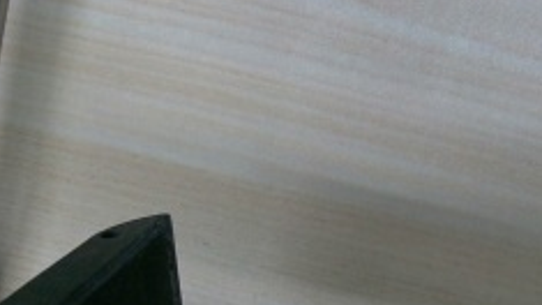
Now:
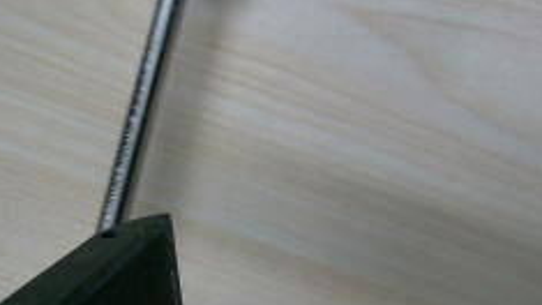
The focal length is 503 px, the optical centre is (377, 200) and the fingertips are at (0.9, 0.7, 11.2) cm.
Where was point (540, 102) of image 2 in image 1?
out of view
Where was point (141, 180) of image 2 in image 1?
out of view
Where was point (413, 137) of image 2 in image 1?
[281, 25]
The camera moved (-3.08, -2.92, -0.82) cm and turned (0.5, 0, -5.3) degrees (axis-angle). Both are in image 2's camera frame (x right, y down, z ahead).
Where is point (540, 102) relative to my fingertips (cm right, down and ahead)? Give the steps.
Same point in image 1: out of view, so can't triangulate
Estimated depth: about 13.6 cm
Right of the camera = (x - centre x) * depth / focal length = (540 - 377) * 13.6 / 503 = 4.4 cm
Down from the camera = (y - centre y) * depth / focal length = (102 - 200) * 13.6 / 503 = -2.6 cm
From the fingertips = (right, down, depth) - fingertips = (4.4, -2.6, 13.6) - (0.9, 0.7, 11.2) = (3.5, -3.3, 2.4) cm
Between the fingers? no
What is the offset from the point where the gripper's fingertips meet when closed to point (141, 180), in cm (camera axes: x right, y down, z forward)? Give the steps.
Same point in image 1: out of view, so can't triangulate
Estimated depth: about 14.8 cm
Right of the camera = (x - centre x) * depth / focal length = (141 - 377) * 14.8 / 503 = -6.9 cm
Down from the camera = (y - centre y) * depth / focal length = (180 - 200) * 14.8 / 503 = -0.6 cm
From the fingertips = (right, down, depth) - fingertips = (-6.9, -0.6, 14.8) - (0.9, 0.7, 11.2) = (-7.8, -1.3, 3.6) cm
Between the fingers? no
